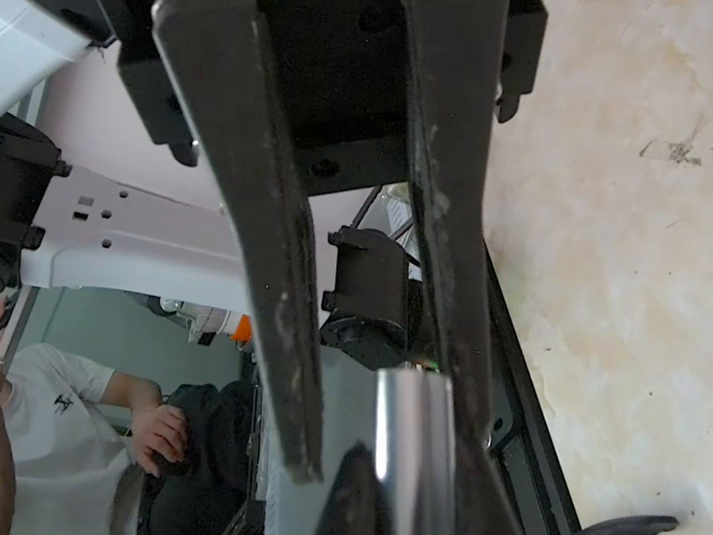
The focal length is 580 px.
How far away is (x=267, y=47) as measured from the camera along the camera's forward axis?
111 millimetres

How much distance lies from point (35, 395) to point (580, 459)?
4.255 ft

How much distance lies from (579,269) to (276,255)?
361mm

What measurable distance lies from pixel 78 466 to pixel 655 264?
133.1 centimetres

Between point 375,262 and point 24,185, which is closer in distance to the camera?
point 24,185

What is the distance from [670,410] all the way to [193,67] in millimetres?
327

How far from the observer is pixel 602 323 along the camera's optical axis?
39.2cm

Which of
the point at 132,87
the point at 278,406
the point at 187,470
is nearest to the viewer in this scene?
the point at 278,406

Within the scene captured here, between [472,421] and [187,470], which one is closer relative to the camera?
[472,421]

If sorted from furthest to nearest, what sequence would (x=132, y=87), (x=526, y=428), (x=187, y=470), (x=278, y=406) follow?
(x=187, y=470) → (x=526, y=428) → (x=132, y=87) → (x=278, y=406)

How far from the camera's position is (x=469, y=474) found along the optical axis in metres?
0.089

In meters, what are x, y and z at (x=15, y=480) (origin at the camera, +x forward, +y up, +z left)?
(1.253, -0.354, 0.632)

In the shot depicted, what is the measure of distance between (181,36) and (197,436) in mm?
1283

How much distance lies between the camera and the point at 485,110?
0.107 meters

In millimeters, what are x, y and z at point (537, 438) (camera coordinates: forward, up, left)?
(427, -109, -130)

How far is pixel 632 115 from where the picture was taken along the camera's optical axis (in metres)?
0.400

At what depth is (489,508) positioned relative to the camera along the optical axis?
0.269 feet

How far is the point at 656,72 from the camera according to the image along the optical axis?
38.5cm

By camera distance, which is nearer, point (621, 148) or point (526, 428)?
point (621, 148)

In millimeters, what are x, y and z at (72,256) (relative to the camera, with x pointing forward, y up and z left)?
(381, 10, 172)

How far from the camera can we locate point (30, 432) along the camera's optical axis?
4.446ft

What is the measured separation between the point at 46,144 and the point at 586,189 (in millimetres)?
379

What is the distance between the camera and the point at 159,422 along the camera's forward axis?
4.379ft
